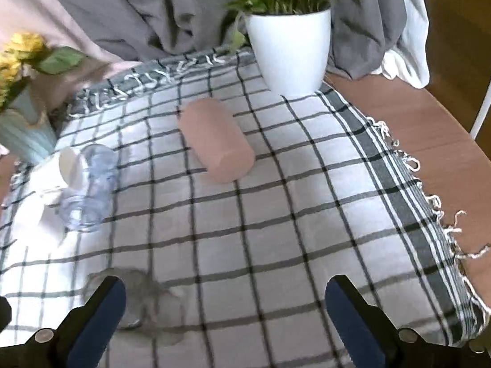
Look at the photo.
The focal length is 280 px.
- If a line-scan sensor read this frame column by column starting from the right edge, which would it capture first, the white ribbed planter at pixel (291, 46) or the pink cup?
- the white ribbed planter
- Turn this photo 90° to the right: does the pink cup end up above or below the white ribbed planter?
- above
